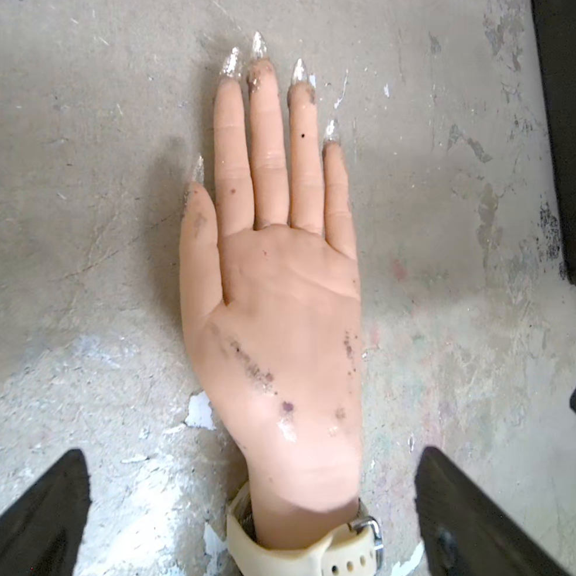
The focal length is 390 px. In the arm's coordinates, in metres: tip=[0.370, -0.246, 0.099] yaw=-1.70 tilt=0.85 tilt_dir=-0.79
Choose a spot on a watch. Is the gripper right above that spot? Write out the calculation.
Watch: pixel (310, 575)
Spot straight below the gripper: (142, 408)
Error right in the image ≈ 0.049 m
Error up in the image ≈ -0.053 m
Image right, in the arm's axes = (cos(yaw), sin(yaw)) = (cos(-1.70), sin(-1.70)) = (-0.129, -0.992)
Image up, in the arm's axes = (-sin(yaw), cos(yaw)) = (0.992, -0.129)
Move = error right · image right + error up · image up = 0.049 · (-0.129, -0.992) + (-0.053) · (0.992, -0.129) = (-0.059, -0.042) m
New position = tip + move = (0.370, -0.246) + (-0.059, -0.042) = (0.311, -0.288) m
Distance to move = √((-0.059)² + (-0.042)²) = 0.072 m
Lined up (within 0.02 m)? 0.072 ≥ 0.02, so no
